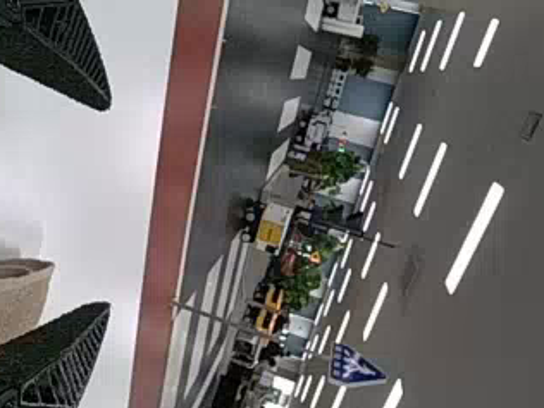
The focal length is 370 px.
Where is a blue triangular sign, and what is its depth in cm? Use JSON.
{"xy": [355, 372], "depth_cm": 281.4}
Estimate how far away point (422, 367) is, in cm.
416.5
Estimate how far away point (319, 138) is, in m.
9.276
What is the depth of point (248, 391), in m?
8.668
